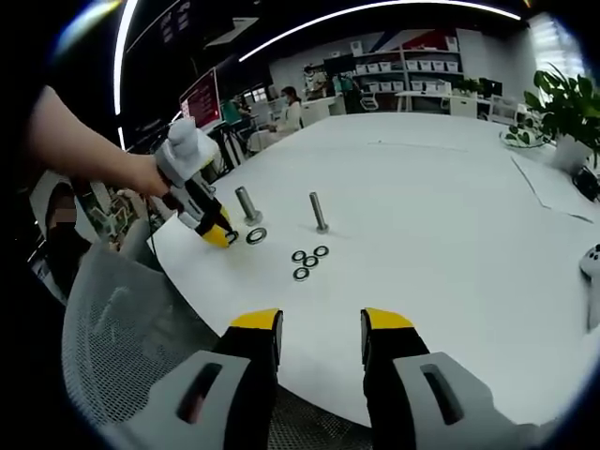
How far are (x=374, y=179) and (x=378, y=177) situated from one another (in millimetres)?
10

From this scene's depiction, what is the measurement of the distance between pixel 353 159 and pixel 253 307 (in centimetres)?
39.7

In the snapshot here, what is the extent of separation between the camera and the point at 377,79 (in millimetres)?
3979

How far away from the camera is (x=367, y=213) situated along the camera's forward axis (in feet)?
0.944

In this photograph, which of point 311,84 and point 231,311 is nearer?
point 231,311

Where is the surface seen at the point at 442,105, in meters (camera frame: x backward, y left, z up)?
(-3.023, -2.796, 2.553)

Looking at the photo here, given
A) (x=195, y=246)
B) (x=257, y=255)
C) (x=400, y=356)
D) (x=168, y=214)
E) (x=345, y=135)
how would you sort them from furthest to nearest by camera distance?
(x=168, y=214), (x=345, y=135), (x=195, y=246), (x=257, y=255), (x=400, y=356)

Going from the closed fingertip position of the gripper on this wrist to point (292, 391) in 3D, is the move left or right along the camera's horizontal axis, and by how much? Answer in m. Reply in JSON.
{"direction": "left", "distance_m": 0.029}

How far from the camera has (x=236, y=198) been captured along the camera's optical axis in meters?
0.455

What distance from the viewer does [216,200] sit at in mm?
311

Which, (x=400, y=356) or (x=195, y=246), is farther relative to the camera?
(x=195, y=246)

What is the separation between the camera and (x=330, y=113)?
139.65 inches

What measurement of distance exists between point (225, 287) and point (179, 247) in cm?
20.5

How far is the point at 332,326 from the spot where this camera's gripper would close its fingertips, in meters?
0.058

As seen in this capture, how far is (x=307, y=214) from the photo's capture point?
0.322 meters

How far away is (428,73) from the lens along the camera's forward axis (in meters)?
3.086

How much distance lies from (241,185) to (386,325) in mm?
520

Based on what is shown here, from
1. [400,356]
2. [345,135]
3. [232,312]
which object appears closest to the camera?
[400,356]

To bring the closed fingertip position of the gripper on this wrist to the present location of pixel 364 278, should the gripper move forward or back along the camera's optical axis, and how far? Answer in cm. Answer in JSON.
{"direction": "forward", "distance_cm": 7.4}

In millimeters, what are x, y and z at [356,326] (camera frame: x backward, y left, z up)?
(-161, -39, -95)

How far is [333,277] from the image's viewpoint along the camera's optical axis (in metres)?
0.213

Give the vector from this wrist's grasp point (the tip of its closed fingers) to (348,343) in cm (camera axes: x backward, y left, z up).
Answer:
(-2.2, -1.9, -5.1)

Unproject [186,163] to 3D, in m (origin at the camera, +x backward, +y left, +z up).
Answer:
(-0.204, 0.161, 0.075)

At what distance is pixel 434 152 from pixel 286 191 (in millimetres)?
380

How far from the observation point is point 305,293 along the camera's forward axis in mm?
205

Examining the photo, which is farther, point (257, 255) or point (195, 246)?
point (195, 246)

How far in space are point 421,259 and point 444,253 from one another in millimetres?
32
